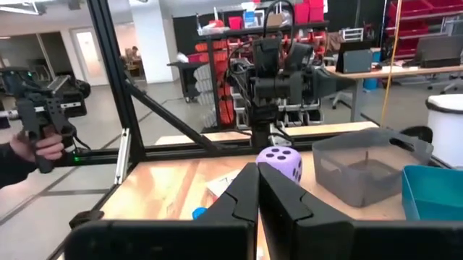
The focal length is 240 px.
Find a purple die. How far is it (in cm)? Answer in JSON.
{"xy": [280, 156], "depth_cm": 47.1}
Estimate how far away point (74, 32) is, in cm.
423.7
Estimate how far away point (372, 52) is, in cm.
198.3
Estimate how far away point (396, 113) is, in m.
2.926
